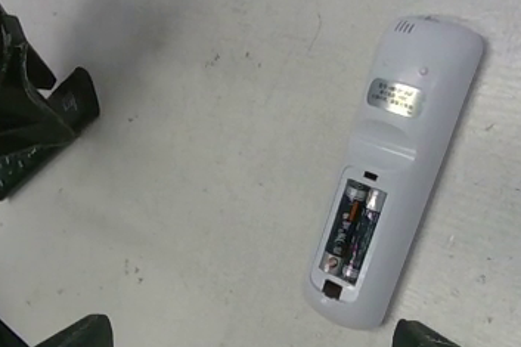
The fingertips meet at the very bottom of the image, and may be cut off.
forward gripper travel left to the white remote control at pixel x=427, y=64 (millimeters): 132
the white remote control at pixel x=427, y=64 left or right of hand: right
